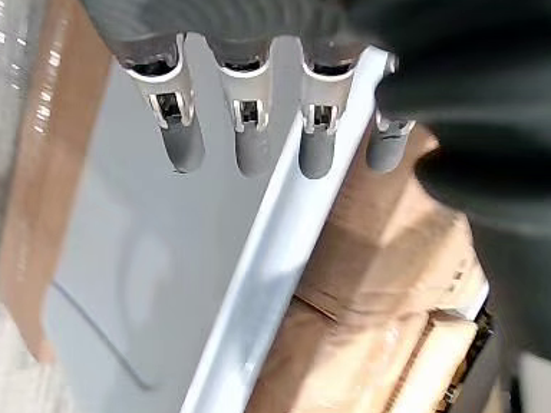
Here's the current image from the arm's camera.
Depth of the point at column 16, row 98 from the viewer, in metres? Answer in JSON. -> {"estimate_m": 0.558}
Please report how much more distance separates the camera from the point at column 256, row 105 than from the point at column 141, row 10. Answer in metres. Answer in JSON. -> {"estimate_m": 0.063}
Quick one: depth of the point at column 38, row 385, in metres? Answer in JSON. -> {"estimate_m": 0.766}
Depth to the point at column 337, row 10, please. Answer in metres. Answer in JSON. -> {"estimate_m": 0.067}
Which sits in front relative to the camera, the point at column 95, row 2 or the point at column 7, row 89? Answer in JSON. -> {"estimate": "point at column 95, row 2"}
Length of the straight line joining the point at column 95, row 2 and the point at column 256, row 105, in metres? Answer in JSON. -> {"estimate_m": 0.069}
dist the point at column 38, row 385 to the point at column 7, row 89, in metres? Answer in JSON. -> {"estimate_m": 0.522}
